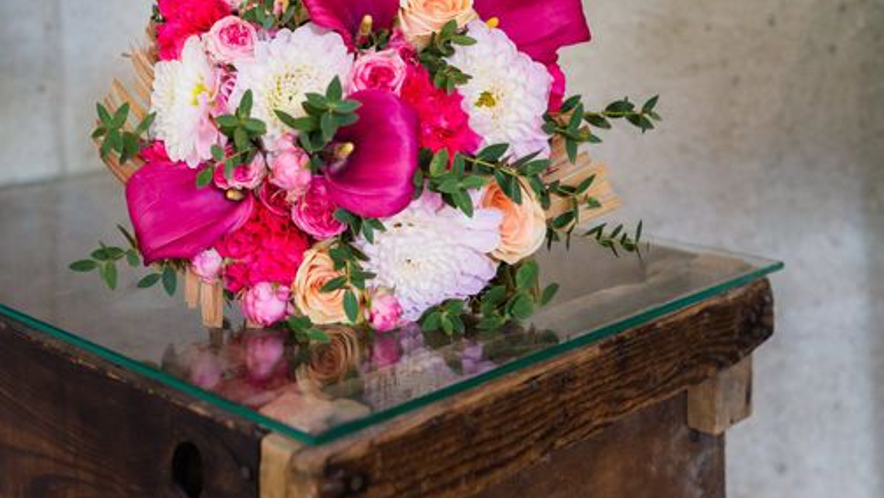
How broad is the white dahlia located at [434, 253]? No need to be exact.
=> 3 inches
How far does the white dahlia located at [434, 253] lie from the point of view of this shot? No need to be exact.
=> 41 inches
